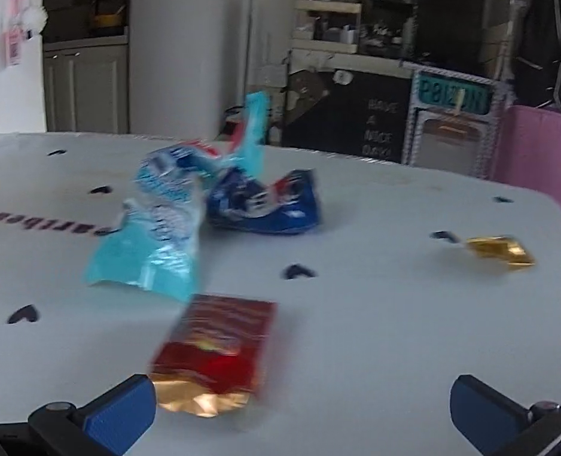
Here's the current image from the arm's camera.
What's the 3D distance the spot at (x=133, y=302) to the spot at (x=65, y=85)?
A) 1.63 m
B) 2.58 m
B)
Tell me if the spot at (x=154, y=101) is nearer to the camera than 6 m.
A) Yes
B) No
A)
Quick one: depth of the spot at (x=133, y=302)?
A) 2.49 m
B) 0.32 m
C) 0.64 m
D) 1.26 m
B)
